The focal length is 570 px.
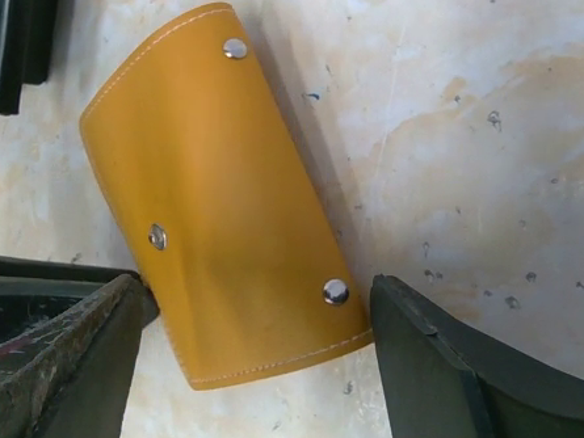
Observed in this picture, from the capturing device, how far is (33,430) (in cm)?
8.0

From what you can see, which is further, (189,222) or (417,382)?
(189,222)

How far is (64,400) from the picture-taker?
3.59 inches

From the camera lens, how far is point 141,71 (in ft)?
0.55

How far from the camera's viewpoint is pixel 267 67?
0.18m

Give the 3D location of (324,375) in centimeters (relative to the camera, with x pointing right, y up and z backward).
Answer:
(1.0, -4.7, -17.0)

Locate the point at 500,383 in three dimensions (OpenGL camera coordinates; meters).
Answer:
(0.029, -0.023, -0.080)

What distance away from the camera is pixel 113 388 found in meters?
0.12

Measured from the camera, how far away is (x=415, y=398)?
0.11 meters

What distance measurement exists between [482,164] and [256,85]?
6.5 centimetres

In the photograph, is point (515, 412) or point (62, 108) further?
point (62, 108)

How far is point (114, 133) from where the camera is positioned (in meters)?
0.18

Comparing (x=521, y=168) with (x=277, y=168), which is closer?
(x=521, y=168)

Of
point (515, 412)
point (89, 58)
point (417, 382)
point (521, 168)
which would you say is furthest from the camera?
point (89, 58)

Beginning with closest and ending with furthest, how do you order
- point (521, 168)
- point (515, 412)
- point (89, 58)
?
1. point (515, 412)
2. point (521, 168)
3. point (89, 58)

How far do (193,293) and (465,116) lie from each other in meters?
0.09

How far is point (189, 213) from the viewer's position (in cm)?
16.5

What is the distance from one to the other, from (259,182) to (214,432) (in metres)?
0.10

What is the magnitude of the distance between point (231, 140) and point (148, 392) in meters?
0.12

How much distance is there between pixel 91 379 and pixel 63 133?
17.9 centimetres

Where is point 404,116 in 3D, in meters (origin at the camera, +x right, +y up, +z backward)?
(0.029, 0.027, -0.148)

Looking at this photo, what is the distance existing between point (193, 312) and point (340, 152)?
64 millimetres

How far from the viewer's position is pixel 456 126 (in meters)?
0.14
